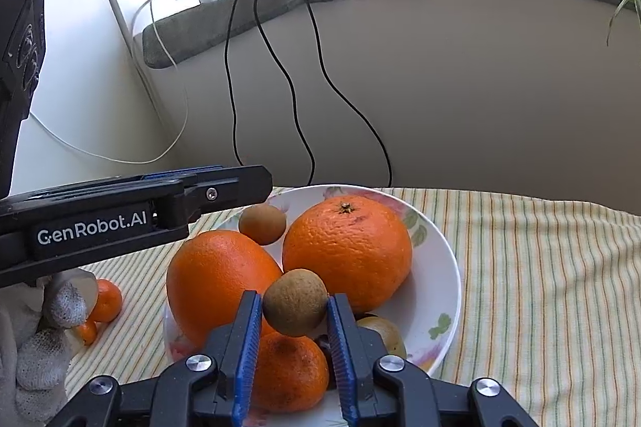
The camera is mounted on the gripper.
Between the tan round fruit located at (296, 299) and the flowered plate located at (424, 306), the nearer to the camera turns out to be the tan round fruit.
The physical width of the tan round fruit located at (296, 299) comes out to 2.5 centimetres.
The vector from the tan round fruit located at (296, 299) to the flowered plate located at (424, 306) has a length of 8.7 centimetres.
